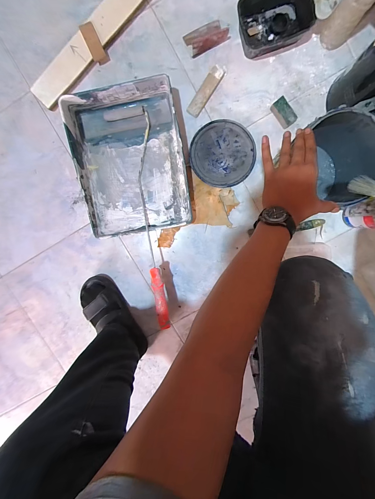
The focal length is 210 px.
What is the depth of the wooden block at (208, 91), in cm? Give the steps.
Opposite edges: (223, 67), (191, 116)
Physical size ≈ 15.6 cm
Size in pixels = √((223 - 191)² + (116 - 67)²) = 59 px
Distance from the camera = focal length · physical size / size in pixels = 210 · 15.6 / 59 = 55.5 cm
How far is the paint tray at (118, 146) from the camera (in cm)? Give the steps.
Opposite edges: (113, 85), (144, 231)
Physical size ≈ 40.4 cm
Size in pixels = √((144 - 113)² + (231 - 85)²) = 149 px
Distance from the camera = focal length · physical size / size in pixels = 210 · 40.4 / 149 = 56.9 cm
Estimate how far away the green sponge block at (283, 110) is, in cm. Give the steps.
Opposite edges: (275, 101), (292, 124)
Physical size ≈ 7.7 cm
Size in pixels = √((292 - 275)² + (124 - 101)²) = 29 px
Distance from the camera = focal length · physical size / size in pixels = 210 · 7.7 / 29 = 55.8 cm
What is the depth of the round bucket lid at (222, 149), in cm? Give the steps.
Opposite edges: (222, 119), (222, 188)
Physical size ≈ 18.9 cm
Size in pixels = 188 - 119 = 69 px
Distance from the camera = focal length · physical size / size in pixels = 210 · 18.9 / 69 = 57.5 cm
